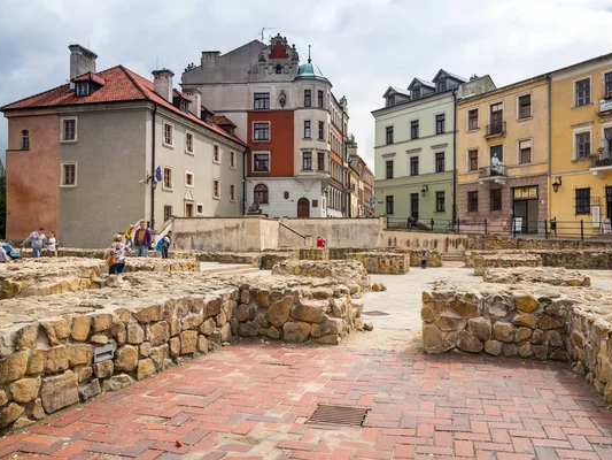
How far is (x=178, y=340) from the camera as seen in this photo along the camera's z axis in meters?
5.89

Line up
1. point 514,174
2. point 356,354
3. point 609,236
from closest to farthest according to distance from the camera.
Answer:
point 356,354, point 609,236, point 514,174

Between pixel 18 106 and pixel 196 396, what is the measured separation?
129ft

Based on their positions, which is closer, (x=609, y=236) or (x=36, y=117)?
(x=609, y=236)

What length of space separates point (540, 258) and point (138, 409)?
19030 millimetres

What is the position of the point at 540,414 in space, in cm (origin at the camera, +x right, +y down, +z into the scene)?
(194, 153, 424)

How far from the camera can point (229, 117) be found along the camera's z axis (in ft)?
156

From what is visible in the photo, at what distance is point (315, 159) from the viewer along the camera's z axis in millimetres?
46871

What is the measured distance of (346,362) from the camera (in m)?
5.92

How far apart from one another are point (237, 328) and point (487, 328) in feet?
10.9

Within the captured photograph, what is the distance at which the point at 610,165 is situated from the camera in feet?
98.0

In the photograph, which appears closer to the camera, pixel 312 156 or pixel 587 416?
pixel 587 416

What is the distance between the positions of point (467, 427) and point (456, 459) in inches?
23.5

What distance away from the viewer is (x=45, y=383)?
413 centimetres

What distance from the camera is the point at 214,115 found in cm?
4561

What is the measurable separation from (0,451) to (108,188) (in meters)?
33.1

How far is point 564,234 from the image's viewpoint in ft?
104

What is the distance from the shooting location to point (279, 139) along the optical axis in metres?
47.3

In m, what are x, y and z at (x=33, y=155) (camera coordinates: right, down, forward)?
(-19.40, -5.28, 36.77)

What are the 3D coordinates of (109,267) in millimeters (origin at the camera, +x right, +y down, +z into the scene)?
(-4998, 950, 13114)

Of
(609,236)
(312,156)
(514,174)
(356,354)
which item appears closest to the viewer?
(356,354)

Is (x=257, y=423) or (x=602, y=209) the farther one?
(x=602, y=209)

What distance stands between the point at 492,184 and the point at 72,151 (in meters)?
30.0
